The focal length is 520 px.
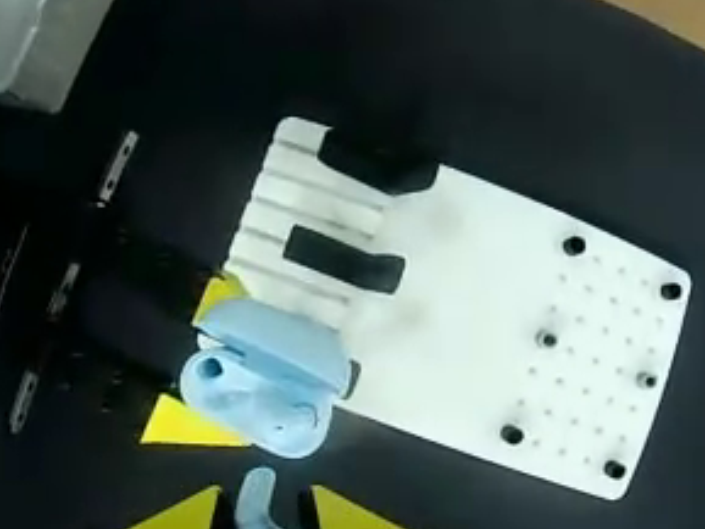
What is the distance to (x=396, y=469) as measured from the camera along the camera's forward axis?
296 mm

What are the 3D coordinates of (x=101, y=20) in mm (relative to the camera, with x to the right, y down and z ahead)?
(-190, -199, 341)

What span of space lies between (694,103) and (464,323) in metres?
0.262

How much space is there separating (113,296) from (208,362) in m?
0.187

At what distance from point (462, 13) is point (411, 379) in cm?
25.5

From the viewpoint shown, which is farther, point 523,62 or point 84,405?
point 523,62

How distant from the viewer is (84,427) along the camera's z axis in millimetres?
301

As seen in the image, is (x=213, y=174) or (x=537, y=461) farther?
(x=213, y=174)

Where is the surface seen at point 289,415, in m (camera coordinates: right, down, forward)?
(-0.019, 0.046, 0.151)

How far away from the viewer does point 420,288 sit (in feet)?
0.996

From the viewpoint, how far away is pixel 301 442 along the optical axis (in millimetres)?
151

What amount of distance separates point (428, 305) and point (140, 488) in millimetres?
220

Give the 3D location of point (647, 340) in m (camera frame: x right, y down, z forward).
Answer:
(0.195, 0.045, 0.297)

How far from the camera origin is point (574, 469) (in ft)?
0.941

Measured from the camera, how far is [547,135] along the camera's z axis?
322mm

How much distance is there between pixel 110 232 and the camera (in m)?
0.173

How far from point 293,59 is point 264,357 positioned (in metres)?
0.248

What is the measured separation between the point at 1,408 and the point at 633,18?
571 millimetres

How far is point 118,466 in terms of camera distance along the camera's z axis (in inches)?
11.71

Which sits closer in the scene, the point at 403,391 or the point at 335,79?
the point at 403,391

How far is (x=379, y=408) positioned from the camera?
295 millimetres
